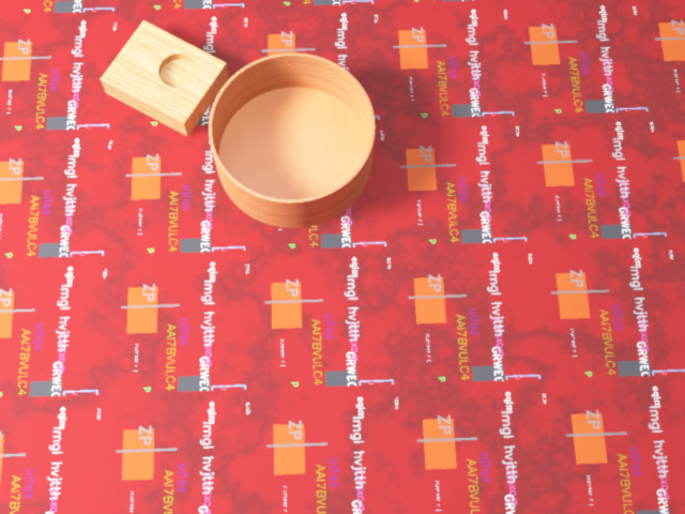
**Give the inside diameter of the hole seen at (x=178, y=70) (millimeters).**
about 44 millimetres

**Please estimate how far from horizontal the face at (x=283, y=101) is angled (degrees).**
about 0°

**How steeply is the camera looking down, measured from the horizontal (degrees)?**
about 70°

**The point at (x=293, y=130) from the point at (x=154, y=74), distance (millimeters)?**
about 165 millimetres

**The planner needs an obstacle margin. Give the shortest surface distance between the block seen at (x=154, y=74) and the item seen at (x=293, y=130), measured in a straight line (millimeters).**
about 28 millimetres

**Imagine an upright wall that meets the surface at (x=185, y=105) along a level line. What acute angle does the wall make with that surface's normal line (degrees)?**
about 0°

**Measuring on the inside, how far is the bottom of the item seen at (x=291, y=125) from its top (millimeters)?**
about 68 millimetres

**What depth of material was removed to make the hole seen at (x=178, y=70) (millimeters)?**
about 12 millimetres

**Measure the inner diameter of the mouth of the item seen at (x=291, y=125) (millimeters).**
about 168 millimetres

